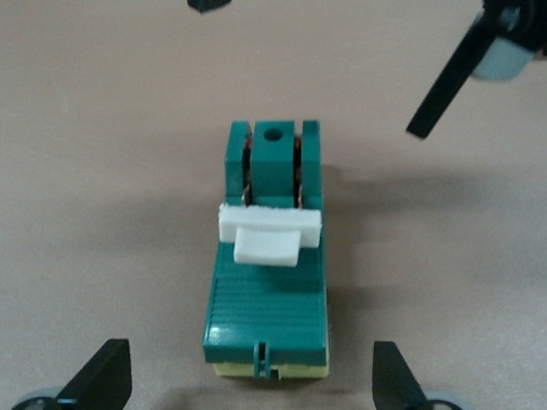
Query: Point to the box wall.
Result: I don't see the box wall anywhere in the frame.
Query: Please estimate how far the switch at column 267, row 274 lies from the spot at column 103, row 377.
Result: Around 6.4 centimeters, point to point.
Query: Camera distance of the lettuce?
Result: I can't tell, because I don't see any lettuce.
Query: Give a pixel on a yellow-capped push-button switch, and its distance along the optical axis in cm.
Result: The camera can't see the yellow-capped push-button switch from here.
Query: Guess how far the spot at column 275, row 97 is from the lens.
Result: Depth: 28.7 centimeters.
